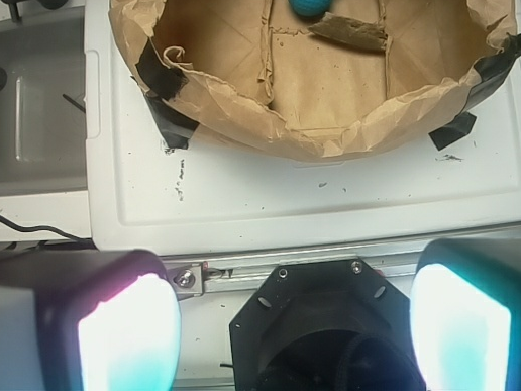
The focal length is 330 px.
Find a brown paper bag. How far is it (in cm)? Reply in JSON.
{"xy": [211, 39], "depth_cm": 29.9}
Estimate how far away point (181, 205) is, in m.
0.288
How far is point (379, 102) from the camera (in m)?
0.294
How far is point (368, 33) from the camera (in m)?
0.286
